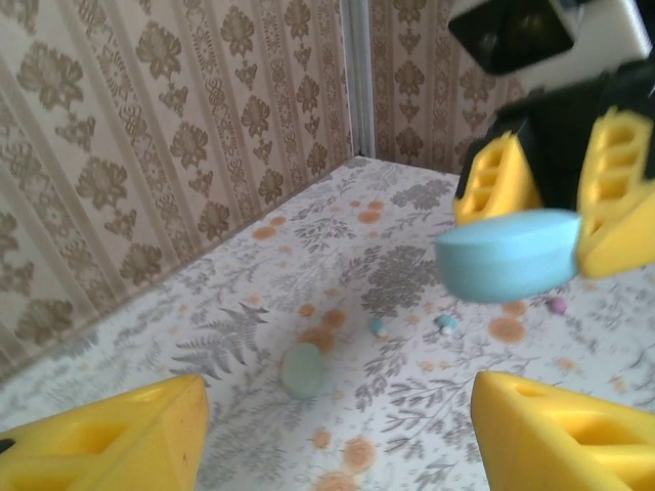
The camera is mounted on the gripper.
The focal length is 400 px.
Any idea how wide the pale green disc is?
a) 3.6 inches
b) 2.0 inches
b)
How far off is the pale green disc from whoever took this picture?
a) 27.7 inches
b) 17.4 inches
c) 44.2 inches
b)
